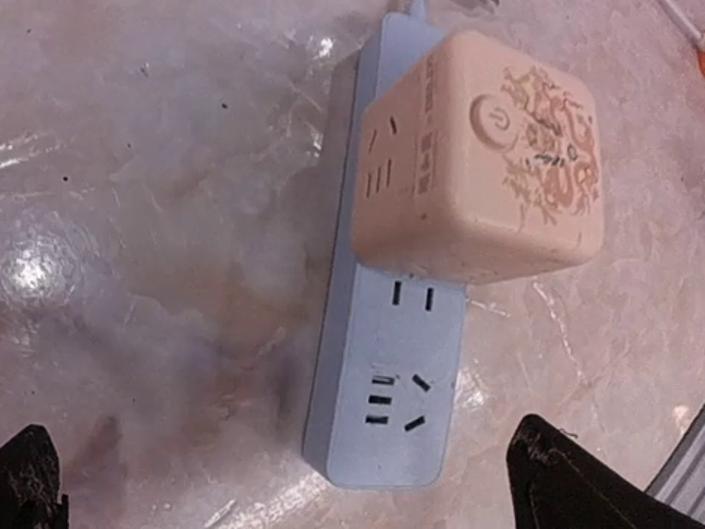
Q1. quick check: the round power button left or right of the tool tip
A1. right

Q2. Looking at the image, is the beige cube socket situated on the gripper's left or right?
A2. right

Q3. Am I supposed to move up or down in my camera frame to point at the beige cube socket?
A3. up

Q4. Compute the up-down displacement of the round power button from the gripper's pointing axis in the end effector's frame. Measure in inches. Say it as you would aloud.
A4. up by two inches

